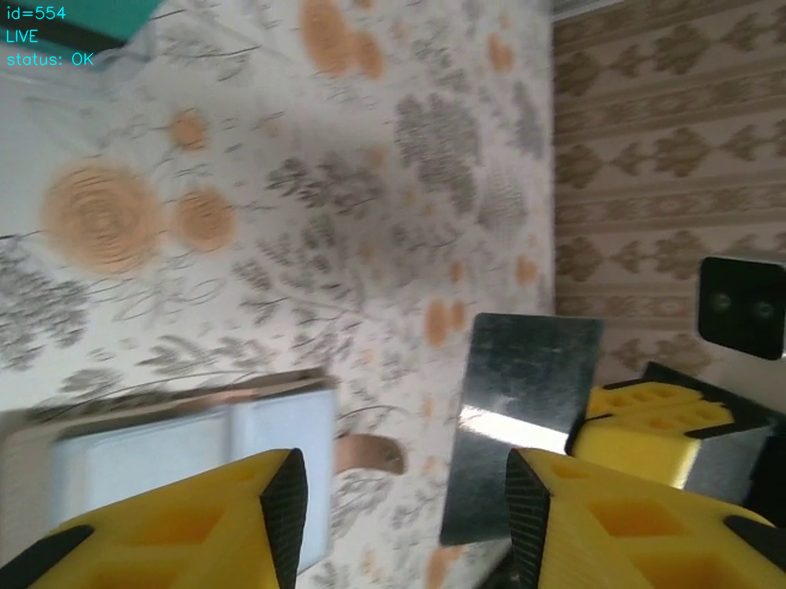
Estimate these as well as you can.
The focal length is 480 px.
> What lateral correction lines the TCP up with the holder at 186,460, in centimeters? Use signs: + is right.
-8.8
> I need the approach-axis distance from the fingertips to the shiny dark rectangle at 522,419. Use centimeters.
6.0
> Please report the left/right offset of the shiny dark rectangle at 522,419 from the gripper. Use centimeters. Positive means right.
4.1
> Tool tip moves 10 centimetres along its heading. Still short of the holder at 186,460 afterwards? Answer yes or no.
no
